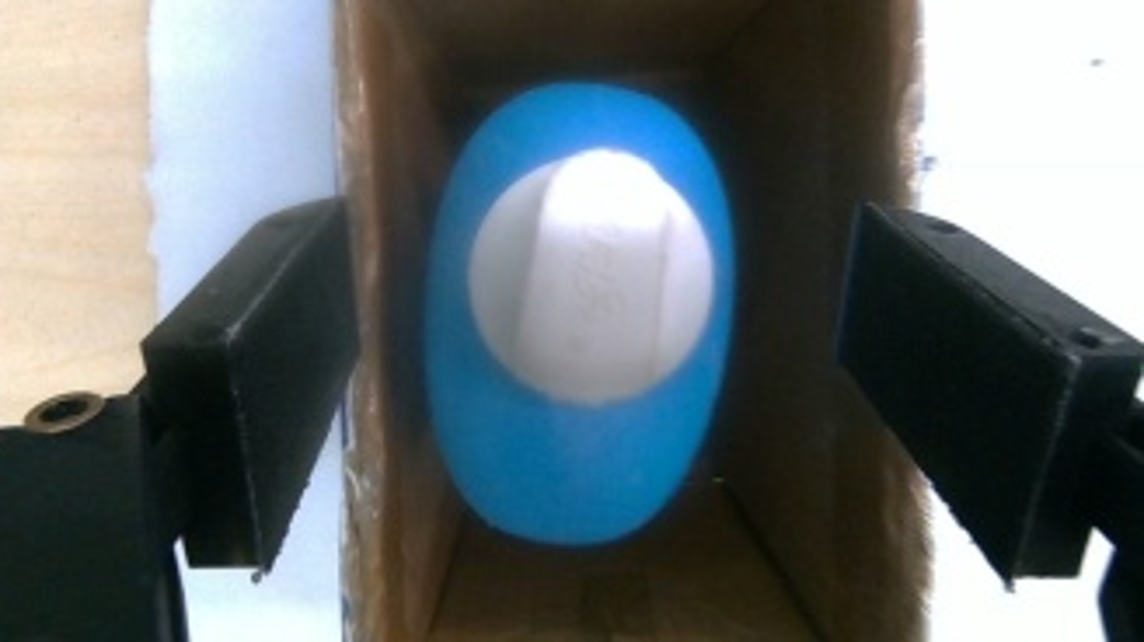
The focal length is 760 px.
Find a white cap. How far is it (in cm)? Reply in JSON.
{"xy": [591, 256], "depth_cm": 9.2}
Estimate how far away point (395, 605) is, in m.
0.15
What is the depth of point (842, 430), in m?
0.15
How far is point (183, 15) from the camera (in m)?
0.31
